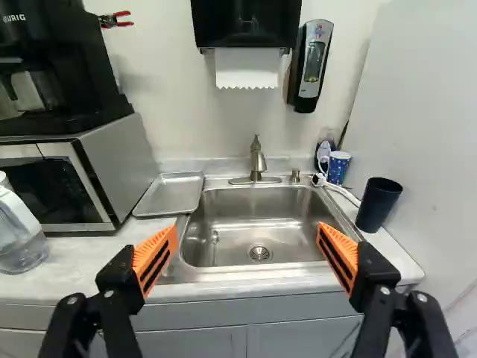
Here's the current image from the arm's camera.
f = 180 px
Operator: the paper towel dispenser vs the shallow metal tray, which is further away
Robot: That's the shallow metal tray.
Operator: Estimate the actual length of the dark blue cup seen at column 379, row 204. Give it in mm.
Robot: Roughly 182 millimeters at its longest.
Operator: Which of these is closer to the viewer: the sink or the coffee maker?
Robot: The coffee maker is in front.
